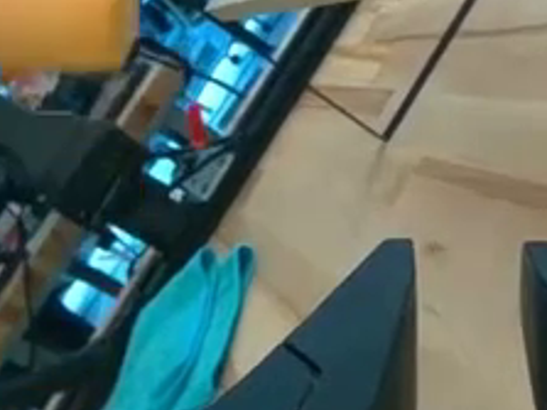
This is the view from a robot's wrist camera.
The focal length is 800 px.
- Where along the depth axis is the spot at pixel 442,104, counting from the camera?
a: 49.1 cm
b: 78.2 cm
- a
- Please determine how far apart the spot at pixel 141,379 and the spot at pixel 364,141 are.
a: 25.7 cm
b: 17.4 cm
- a
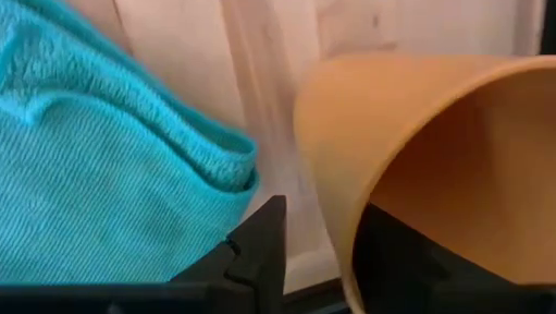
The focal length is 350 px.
- Where along the depth axis is the spot at pixel 400,272, counting from the camera?
a: 6.8 cm
b: 3.3 cm
- a
- Please determine how far apart the spot at pixel 400,272 and the spot at pixel 193,84 are.
a: 14.4 cm
b: 24.0 cm
c: 8.7 cm
d: 40.0 cm
- a
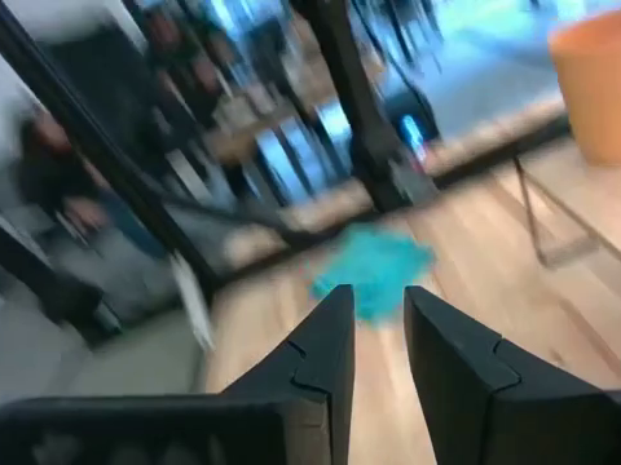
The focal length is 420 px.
- Where along the depth axis is the spot at pixel 449,299, counting from the camera?
a: 53.4 cm
b: 381.9 cm
c: 102.9 cm
d: 198.3 cm
- a
- Please determine how far apart the spot at pixel 337,315 and the spot at pixel 181,84 are.
a: 108.2 cm
b: 221.6 cm
- b
